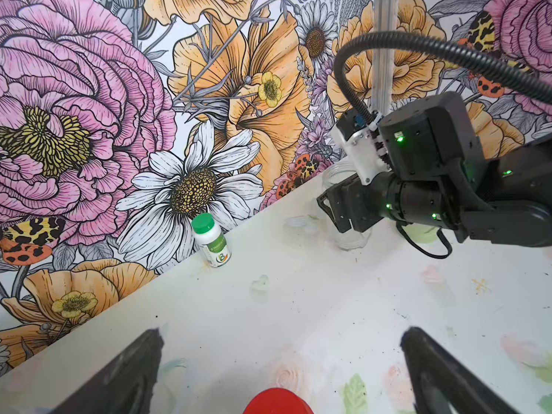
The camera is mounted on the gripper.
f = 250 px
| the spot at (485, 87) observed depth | 504 mm |
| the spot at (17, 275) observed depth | 407 mm |
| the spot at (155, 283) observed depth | 523 mm |
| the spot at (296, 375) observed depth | 347 mm |
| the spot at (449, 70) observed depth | 543 mm |
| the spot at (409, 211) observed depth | 277 mm |
